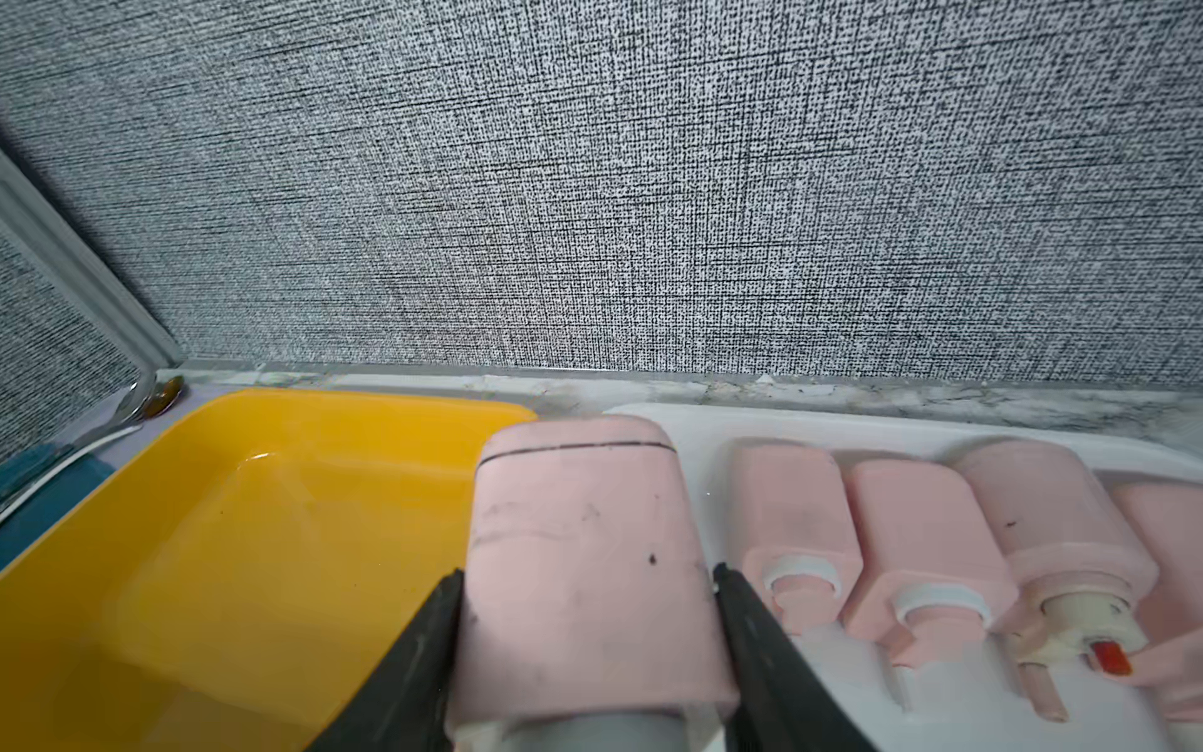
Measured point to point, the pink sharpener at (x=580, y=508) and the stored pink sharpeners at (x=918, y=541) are 0.203m apart.
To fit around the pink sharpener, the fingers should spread 0.047m.
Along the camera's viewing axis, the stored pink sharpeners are 0.200m out.
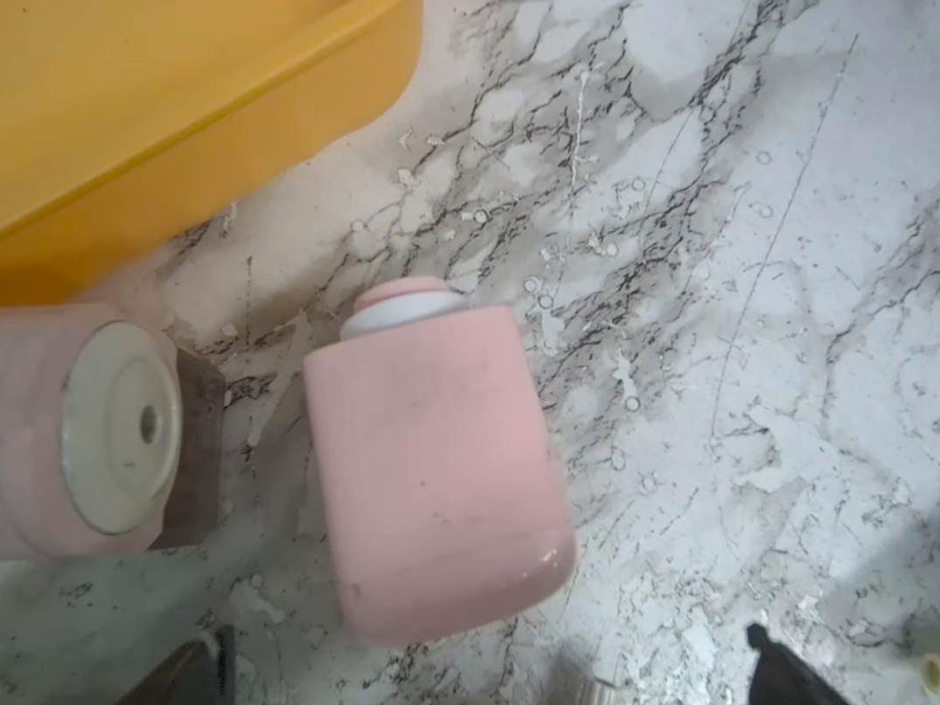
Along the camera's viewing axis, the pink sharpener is 0.122m out.
